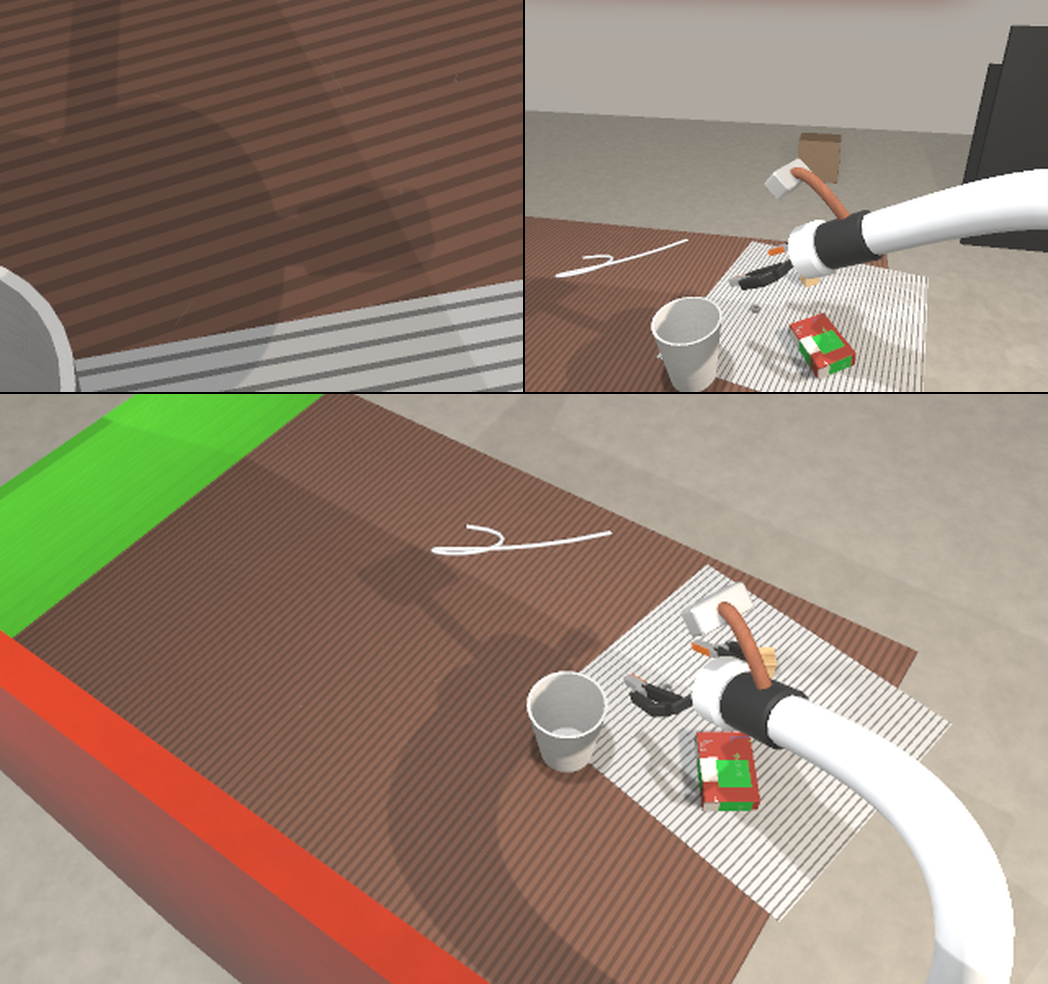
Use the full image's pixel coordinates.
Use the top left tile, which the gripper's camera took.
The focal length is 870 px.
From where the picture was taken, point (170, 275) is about 12.7 in away.
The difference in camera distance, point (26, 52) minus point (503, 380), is 5.0 in.
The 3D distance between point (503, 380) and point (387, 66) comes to 6.3 in.
